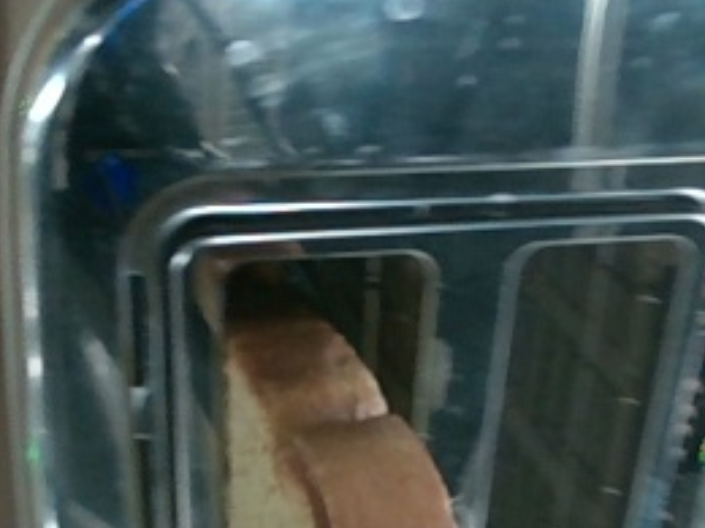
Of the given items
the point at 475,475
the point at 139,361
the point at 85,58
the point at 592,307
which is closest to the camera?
the point at 85,58

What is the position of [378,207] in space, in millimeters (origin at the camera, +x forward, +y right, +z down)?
(173, 4, -9)

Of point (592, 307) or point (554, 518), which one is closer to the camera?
point (592, 307)

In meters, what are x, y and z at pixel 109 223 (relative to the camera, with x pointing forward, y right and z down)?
(0.164, -0.037, -0.006)

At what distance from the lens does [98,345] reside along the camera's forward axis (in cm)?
17.3

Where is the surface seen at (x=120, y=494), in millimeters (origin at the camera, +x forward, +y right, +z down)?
(185, -40, 40)

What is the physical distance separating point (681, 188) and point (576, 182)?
2.3cm

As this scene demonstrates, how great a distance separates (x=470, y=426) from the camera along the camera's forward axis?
0.655 ft

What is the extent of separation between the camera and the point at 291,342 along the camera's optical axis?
0.575ft

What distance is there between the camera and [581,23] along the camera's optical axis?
0.17 meters

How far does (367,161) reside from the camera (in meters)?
0.17

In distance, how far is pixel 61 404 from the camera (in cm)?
17.6

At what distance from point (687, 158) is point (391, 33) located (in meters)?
0.06

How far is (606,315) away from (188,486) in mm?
100

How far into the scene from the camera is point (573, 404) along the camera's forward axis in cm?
25.0

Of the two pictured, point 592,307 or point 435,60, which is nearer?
point 435,60

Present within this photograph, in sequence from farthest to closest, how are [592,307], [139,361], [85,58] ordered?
[592,307], [139,361], [85,58]

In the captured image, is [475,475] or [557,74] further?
[475,475]

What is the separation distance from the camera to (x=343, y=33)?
0.16 meters

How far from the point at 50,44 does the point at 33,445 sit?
0.07 metres

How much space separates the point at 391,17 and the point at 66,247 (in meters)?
0.06

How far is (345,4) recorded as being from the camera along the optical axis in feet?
0.53

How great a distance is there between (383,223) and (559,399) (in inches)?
3.97
